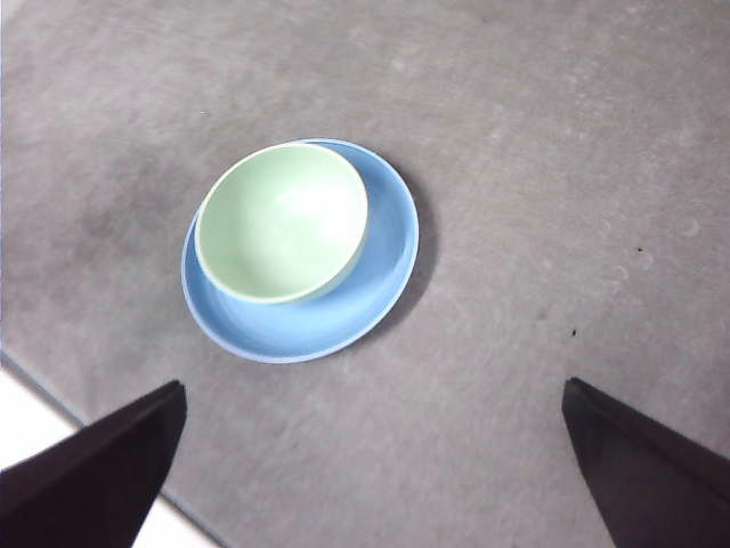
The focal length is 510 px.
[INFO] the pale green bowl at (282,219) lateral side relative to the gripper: Left
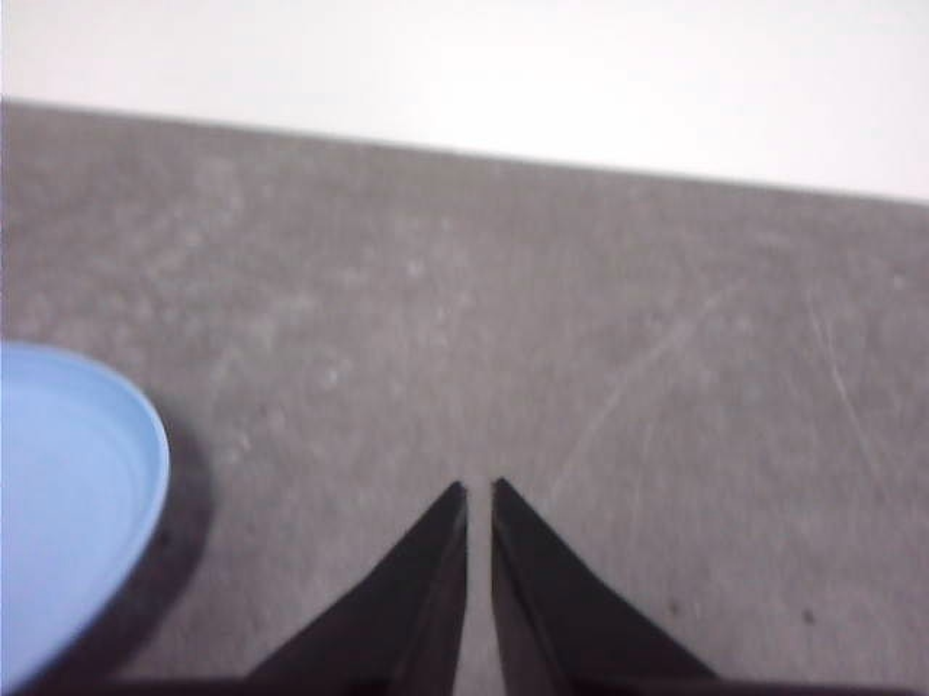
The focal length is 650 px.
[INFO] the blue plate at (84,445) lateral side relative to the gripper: Left
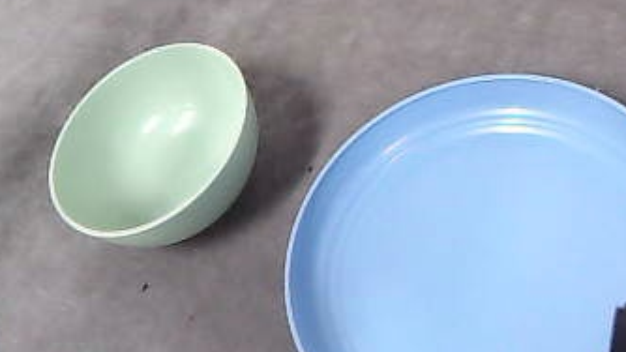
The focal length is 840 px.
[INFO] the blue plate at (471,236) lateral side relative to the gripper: Right
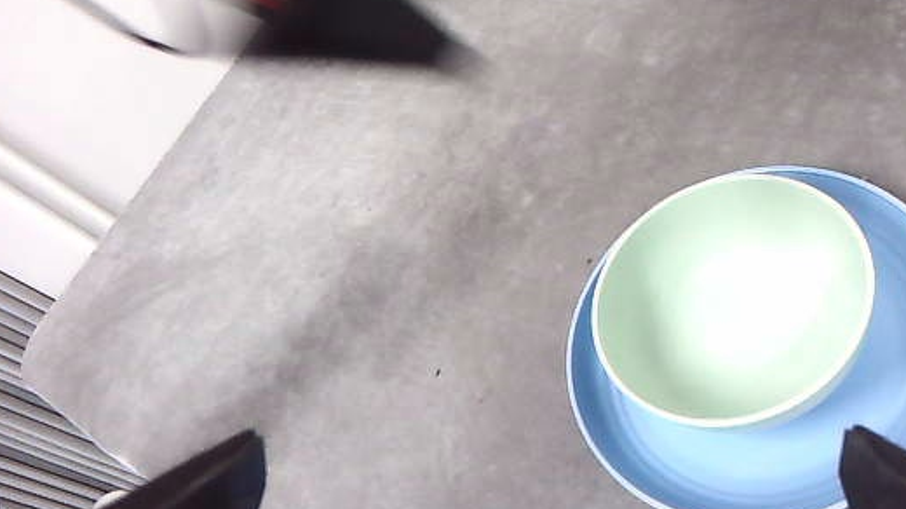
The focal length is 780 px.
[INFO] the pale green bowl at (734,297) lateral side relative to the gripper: Right
